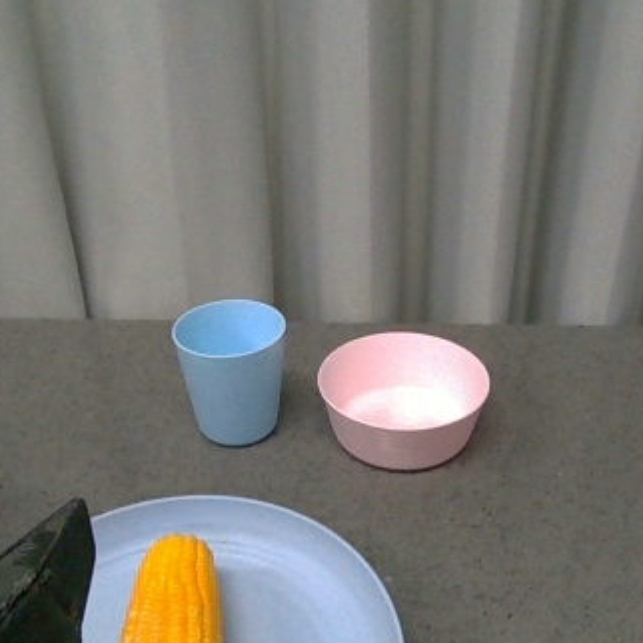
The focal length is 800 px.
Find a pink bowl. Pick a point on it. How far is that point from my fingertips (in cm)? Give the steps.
Where the fingertips would meet: at (401, 519), depth ~ 10.0 cm
Pink bowl: at (406, 392), depth ~ 61.3 cm
Ahead = object depth - fingertip depth = 61.3 - 10.0 = 51.3 cm
Right of the fingertips ~ 4.4 cm
Down from the fingertips ~ 1.7 cm
Distance = sqrt(ahead**2 + right**2 + down**2) = sqrt(51.3**2 + 4.4**2 + 1.7**2) = 51.5 cm
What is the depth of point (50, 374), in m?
0.650
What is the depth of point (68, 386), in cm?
63.5
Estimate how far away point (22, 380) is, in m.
0.642
